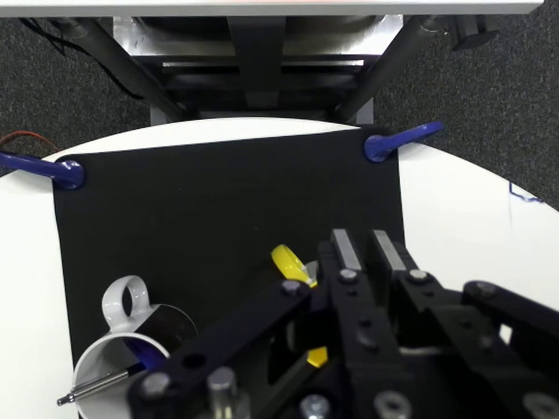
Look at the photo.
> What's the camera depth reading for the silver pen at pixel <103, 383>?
approx. 34.2 cm
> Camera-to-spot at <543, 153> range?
approx. 117.3 cm
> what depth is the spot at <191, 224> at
approx. 42.9 cm
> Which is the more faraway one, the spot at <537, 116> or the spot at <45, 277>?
the spot at <537, 116>
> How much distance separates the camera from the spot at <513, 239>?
approx. 43.8 cm
